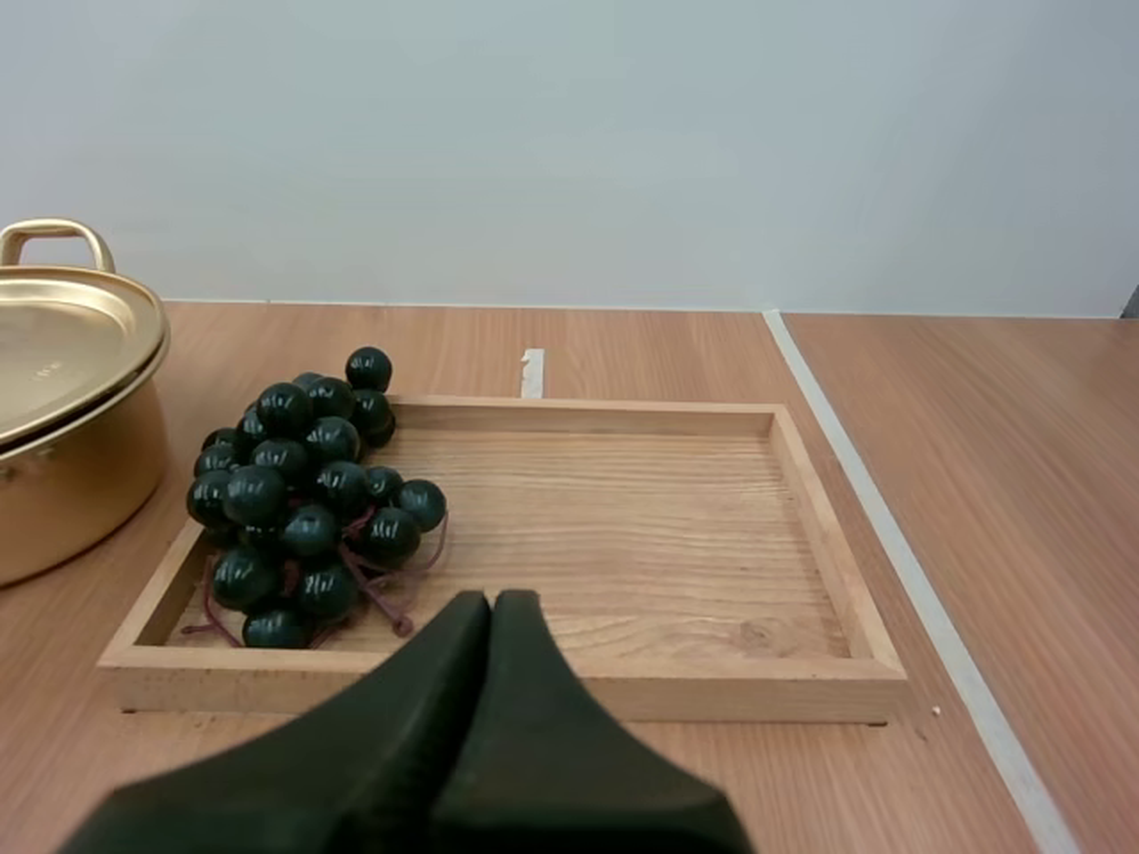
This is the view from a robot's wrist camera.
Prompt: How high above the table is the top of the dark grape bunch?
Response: It reaches 0.068 meters.

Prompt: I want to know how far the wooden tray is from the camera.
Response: I'd estimate 0.283 meters.

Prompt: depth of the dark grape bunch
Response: 0.232 meters.

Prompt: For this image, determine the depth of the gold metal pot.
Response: Approximately 0.256 meters.

